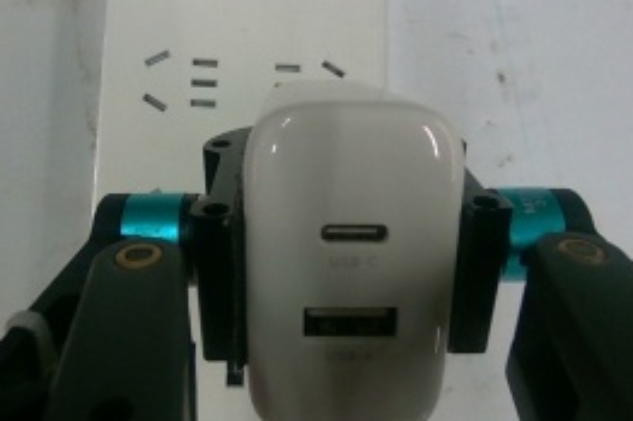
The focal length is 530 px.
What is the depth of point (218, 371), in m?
0.15
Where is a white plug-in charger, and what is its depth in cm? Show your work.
Pixel: (353, 156)
Edges: (247, 258), (453, 258)
Size in pixels = 453 - 247 = 206 px
Real size: about 3.3 cm
Distance = focal length * real size / size in pixels = 530 * 3.3 / 206 = 8.5 cm
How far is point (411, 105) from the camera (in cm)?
8.2
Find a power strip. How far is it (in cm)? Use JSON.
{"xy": [247, 10], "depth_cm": 16.3}
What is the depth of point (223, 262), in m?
0.09
